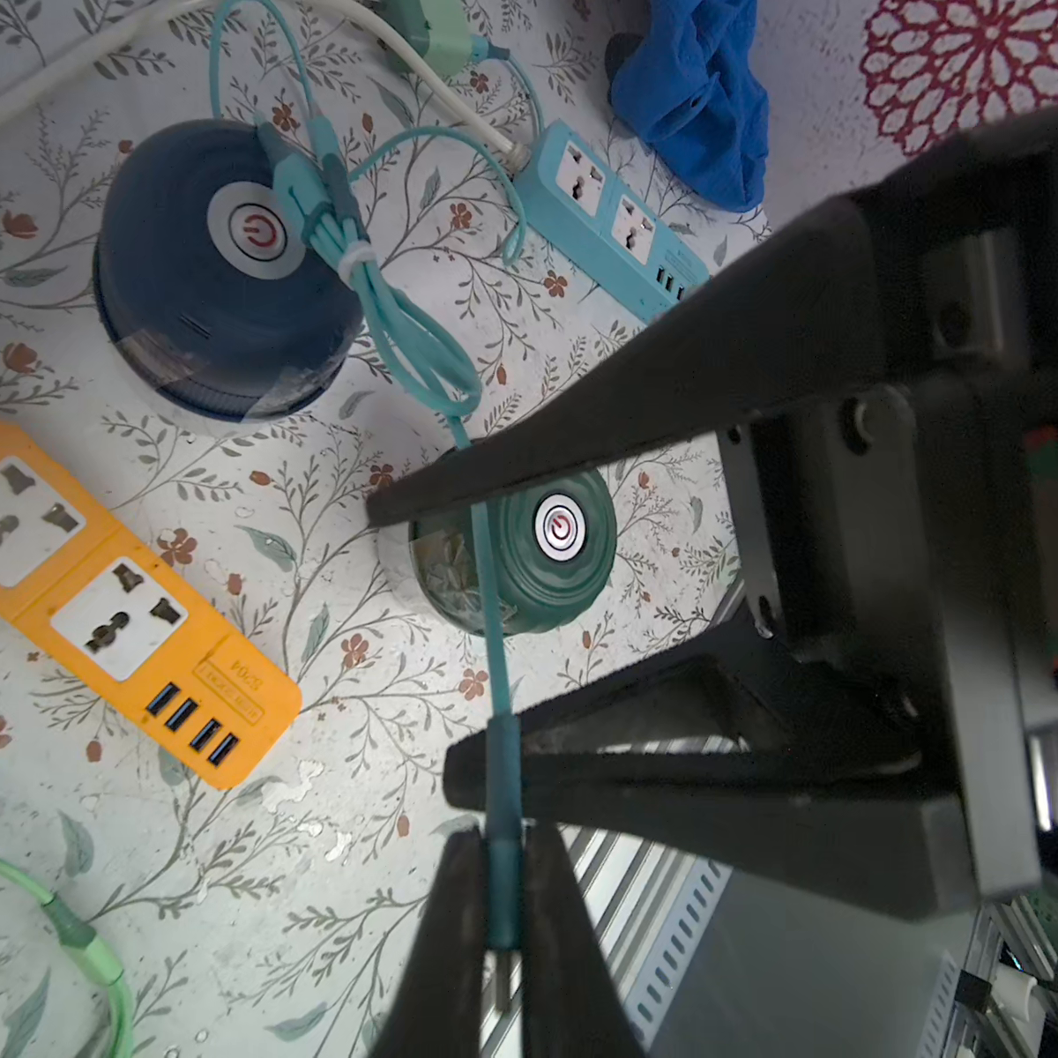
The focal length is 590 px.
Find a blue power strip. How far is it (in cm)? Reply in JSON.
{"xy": [586, 211], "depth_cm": 37.0}
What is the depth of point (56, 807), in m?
0.237
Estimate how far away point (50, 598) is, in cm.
21.7
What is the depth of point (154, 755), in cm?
25.5
